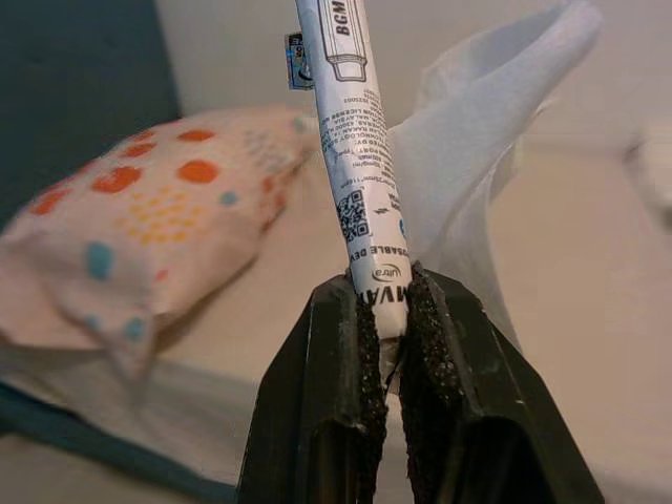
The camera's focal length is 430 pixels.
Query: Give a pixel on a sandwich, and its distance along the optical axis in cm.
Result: not visible
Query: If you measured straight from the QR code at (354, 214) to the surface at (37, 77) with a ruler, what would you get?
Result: 107.9cm
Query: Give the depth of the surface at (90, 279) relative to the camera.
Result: 54.0cm
